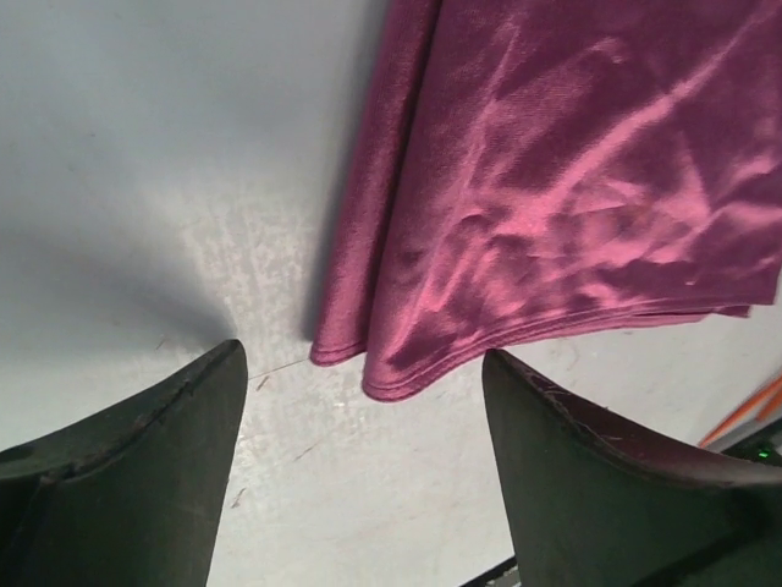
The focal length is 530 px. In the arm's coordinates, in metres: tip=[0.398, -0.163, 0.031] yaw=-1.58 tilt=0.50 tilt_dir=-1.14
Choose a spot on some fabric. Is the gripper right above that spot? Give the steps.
Fabric: at (605, 140)
Where the gripper would land: (337, 325)
Error right in the picture ~ 0.094 m
Error up in the picture ~ 0.042 m
Picture right, in the arm's axes = (cos(yaw), sin(yaw)) = (cos(-1.58), sin(-1.58)) = (-0.009, -1.000)
Picture up, in the arm's axes = (-sin(yaw), cos(yaw)) = (1.000, -0.009)
Move = error right * picture right + error up * picture up = 0.094 * (-0.009, -1.000) + 0.042 * (1.000, -0.009) = (0.041, -0.094) m
Target = tip + move = (0.398, -0.163) + (0.041, -0.094) = (0.439, -0.257) m
Distance to move = sqrt(0.041**2 + (-0.094)**2) = 0.103 m
Lined up (within 0.02 m)? 0.103 >= 0.02, so no
